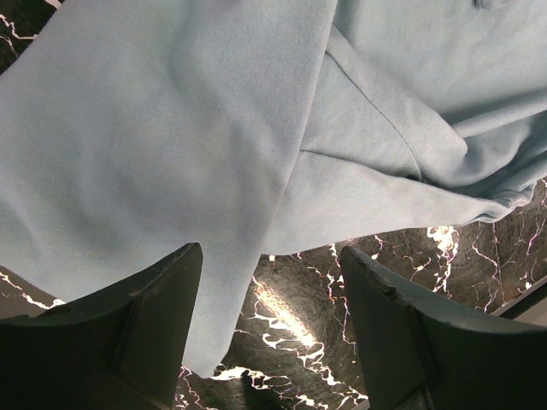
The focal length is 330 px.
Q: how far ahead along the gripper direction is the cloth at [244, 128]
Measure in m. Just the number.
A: 0.044
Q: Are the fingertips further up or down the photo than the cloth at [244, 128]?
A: down
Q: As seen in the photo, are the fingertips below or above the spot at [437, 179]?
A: below
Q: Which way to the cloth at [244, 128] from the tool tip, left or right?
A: left
